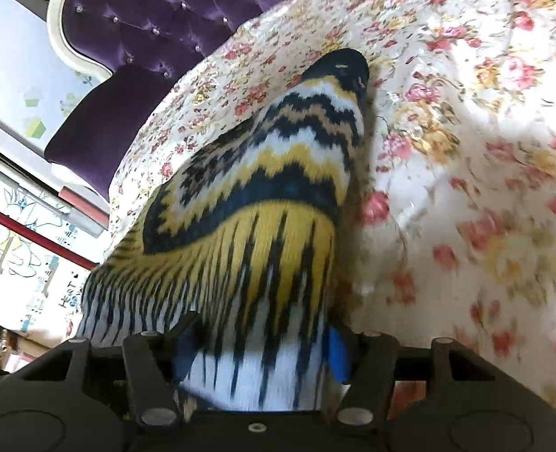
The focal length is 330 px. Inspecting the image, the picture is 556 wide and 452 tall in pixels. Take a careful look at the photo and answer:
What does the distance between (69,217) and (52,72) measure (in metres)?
0.485

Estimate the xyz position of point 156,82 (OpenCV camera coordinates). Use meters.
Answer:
(-0.294, -0.360, 0.733)

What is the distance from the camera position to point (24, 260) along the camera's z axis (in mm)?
933

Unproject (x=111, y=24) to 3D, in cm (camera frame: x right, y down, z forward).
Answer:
(-40.1, -50.9, 64.1)

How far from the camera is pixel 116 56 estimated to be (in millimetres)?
687

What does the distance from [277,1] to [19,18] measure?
783 millimetres

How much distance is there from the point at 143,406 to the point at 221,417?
1.6 cm

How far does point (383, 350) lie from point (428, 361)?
14 mm

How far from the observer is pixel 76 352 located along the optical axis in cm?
7.3

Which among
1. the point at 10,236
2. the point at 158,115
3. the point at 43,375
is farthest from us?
the point at 10,236

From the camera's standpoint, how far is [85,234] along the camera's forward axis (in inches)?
41.29

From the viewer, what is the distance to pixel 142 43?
0.682 metres

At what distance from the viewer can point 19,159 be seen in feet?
2.294

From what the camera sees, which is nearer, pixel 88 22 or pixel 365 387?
pixel 365 387

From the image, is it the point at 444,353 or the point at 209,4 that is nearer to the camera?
the point at 444,353

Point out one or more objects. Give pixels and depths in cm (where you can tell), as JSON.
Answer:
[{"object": "purple tufted headboard", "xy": [166, 17], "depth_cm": 64.8}, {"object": "bedspread", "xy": [478, 173]}, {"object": "sweater", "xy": [269, 182]}]

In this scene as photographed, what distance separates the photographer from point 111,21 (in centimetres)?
63.6

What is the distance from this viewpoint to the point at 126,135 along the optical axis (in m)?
0.687
